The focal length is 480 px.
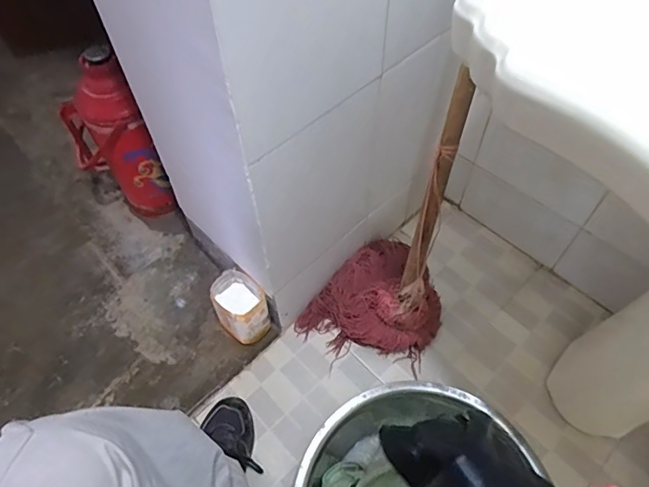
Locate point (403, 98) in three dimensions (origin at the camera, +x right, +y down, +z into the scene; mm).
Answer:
(129, -235, 771)

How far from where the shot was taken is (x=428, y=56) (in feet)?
2.42

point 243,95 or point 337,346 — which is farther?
point 337,346

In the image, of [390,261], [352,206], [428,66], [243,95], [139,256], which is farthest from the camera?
[139,256]

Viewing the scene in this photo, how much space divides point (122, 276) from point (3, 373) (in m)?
0.29

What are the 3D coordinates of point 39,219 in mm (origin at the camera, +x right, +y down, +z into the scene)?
(-687, -58, 1147)

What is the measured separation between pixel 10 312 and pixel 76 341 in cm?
21.6

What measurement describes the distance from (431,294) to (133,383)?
605 mm

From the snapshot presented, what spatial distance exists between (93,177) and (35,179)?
17.4cm

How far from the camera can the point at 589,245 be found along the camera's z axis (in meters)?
0.93

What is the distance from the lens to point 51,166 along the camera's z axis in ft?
4.01

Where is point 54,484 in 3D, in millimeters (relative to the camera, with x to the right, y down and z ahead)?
(-201, 180, 354)

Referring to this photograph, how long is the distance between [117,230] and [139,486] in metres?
0.79

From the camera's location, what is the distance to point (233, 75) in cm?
49.6

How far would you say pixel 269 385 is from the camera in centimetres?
91.7

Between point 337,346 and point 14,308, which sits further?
point 14,308

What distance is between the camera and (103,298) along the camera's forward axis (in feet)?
3.43

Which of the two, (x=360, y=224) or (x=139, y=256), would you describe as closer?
(x=360, y=224)

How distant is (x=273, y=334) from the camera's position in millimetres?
958

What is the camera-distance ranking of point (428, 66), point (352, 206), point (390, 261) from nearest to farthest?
point (428, 66) → point (352, 206) → point (390, 261)

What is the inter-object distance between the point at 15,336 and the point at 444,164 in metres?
0.92

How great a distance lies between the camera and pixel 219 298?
0.92m

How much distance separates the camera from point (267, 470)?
839 mm
